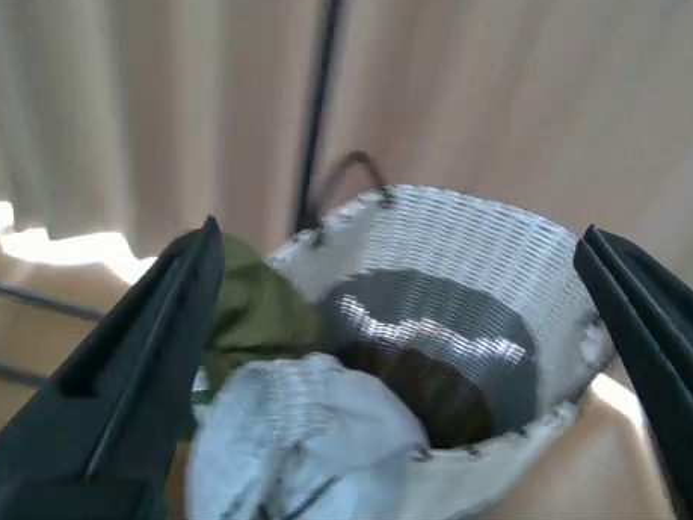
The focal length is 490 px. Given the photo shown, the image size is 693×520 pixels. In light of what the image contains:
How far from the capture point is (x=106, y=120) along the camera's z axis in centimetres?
81.2

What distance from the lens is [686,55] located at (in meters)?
0.731

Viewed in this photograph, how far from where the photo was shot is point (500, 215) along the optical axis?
67.4 cm

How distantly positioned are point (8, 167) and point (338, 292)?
66.2cm

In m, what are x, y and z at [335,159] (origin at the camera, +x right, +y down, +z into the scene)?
(-0.017, -0.176, 0.867)

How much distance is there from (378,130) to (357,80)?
92 millimetres

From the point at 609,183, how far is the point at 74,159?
38.24 inches

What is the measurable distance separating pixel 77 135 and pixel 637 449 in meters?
1.162

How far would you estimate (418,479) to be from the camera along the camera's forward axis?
14.04 inches

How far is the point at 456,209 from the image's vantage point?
2.352ft

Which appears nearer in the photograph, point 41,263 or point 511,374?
point 511,374

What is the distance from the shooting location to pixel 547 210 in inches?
36.34

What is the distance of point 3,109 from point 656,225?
1156 mm

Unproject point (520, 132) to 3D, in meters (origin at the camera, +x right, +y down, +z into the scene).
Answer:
(0.296, -0.217, 0.824)

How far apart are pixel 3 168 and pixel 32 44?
271mm

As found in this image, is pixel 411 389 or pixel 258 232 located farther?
pixel 258 232

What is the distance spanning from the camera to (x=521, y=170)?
87.2 centimetres

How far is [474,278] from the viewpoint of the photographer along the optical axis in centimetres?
72.6

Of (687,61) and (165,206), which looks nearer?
(687,61)

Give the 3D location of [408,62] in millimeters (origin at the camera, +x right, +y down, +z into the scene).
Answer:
(96, -302, 750)

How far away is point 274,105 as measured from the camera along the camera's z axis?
0.794 metres
